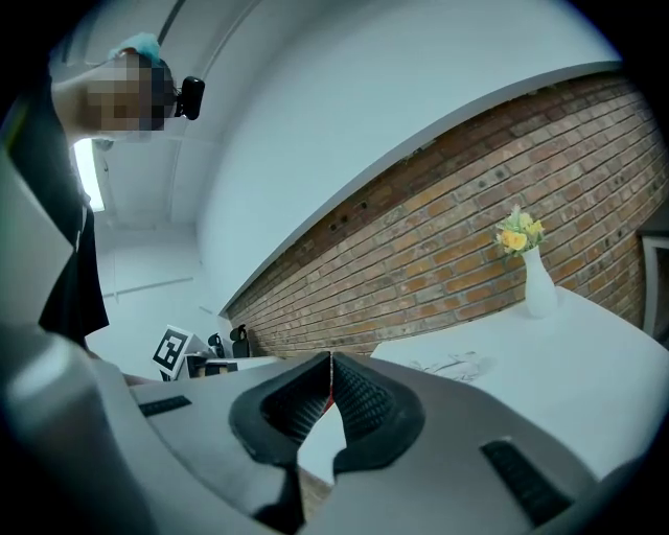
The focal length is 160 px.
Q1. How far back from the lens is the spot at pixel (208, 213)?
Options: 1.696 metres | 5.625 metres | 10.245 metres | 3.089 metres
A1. 1.696 metres

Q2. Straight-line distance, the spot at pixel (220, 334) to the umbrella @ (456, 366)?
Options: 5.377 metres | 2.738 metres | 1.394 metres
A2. 2.738 metres

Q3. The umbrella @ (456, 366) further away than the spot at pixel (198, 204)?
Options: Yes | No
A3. No

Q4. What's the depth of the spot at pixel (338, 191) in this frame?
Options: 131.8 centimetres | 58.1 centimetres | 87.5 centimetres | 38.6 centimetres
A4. 58.1 centimetres

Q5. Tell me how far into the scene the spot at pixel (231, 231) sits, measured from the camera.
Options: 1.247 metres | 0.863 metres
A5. 1.247 metres

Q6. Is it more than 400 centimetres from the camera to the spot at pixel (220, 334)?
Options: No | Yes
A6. No

